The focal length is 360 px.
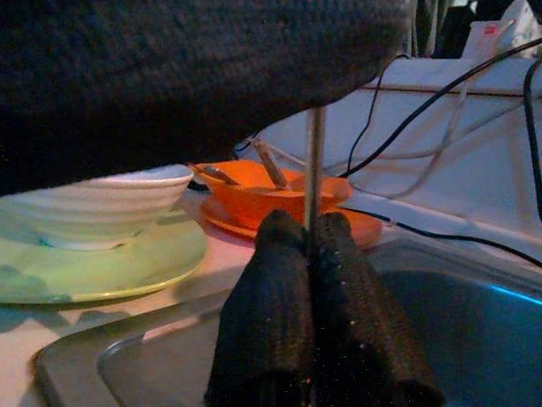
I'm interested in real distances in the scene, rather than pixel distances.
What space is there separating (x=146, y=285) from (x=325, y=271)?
179mm

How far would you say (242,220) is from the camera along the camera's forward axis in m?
0.39

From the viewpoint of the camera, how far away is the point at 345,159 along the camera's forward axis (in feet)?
1.84

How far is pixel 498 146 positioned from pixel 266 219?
436mm

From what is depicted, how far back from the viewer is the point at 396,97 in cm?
49.6

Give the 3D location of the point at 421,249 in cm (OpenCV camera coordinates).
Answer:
(18.2, 5.6, 42.5)

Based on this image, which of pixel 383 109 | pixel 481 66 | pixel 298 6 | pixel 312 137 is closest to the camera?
pixel 298 6

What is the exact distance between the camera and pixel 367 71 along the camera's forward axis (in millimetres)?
64

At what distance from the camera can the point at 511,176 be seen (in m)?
0.42

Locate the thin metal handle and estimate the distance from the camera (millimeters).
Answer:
(315,160), 72 millimeters

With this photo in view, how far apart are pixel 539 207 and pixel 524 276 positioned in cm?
8.7

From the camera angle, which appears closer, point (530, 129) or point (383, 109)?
point (530, 129)

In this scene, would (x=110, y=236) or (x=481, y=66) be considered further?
(x=481, y=66)

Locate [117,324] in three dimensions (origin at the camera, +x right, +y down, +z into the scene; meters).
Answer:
(-0.086, 0.068, 0.199)

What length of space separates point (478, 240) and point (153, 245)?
0.39 m

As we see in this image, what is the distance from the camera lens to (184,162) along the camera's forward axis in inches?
1.98

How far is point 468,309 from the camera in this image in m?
0.37

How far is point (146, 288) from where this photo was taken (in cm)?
21.9
